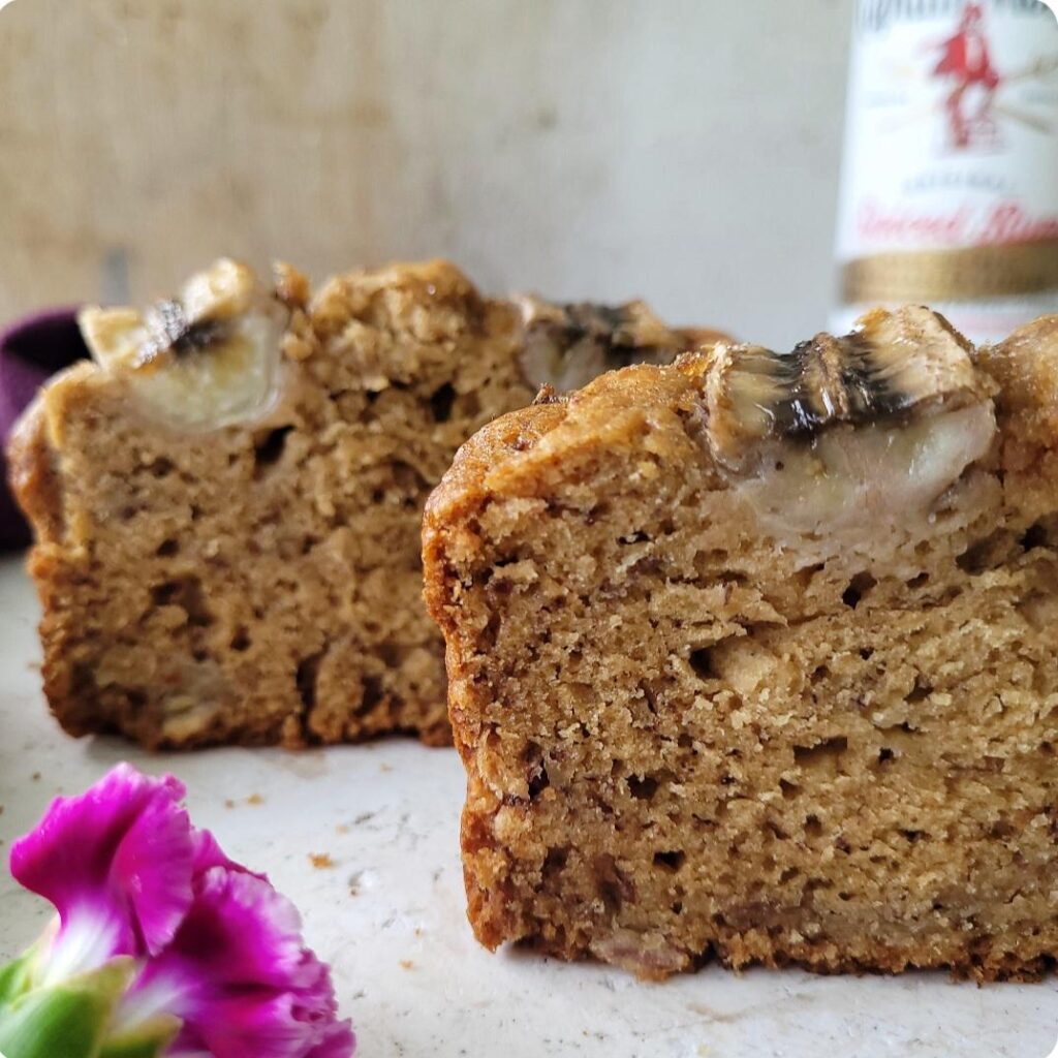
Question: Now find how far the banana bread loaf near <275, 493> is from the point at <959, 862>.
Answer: About 11.5 centimeters.

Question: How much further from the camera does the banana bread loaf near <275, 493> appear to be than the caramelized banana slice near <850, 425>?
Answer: 7.4 centimeters, approximately.

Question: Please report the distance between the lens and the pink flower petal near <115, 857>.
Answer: It's roughly 17.8 centimeters from the lens.

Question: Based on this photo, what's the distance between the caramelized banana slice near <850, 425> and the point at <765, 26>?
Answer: Approximately 18.9 centimeters.

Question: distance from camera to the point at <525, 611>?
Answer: It's roughly 19.3 centimeters from the lens.

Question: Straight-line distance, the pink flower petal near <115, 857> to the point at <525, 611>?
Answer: They're about 5.2 centimeters apart.

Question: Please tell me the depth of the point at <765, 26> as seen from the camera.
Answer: It's roughly 34.6 centimeters from the lens.

